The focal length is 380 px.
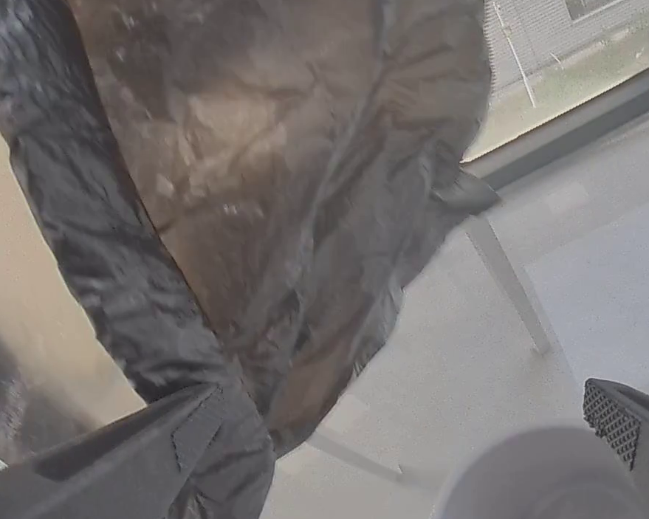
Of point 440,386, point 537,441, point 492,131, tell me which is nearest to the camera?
point 537,441

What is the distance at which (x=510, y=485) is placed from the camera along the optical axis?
1.197ft

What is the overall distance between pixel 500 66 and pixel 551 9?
180mm

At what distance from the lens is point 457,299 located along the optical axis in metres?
0.77

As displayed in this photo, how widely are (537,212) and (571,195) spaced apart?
0.09m

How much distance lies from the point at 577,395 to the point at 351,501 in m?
0.43

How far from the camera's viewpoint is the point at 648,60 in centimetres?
64.8

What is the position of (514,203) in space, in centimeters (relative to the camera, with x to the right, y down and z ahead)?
(44.3, -12.5, 81.7)

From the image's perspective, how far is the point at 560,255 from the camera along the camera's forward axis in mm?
654

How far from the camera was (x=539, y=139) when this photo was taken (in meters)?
0.78

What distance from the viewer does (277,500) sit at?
0.73 meters

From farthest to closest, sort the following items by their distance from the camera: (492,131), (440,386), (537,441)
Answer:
(492,131), (440,386), (537,441)

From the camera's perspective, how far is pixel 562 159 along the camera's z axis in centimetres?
78.3

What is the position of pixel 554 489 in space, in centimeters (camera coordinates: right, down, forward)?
(29.3, 32.7, 42.6)

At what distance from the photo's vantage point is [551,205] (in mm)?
736

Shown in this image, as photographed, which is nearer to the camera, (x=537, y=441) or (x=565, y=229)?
(x=537, y=441)

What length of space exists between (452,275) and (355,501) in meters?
0.49

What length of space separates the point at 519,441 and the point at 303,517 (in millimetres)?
519

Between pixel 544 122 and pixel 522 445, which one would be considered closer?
pixel 522 445

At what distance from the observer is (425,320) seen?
2.590 feet

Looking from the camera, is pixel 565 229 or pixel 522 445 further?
pixel 565 229

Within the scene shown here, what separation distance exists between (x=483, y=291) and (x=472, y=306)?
3.7cm

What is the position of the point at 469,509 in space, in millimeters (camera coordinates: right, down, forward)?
(136, 262, 343)
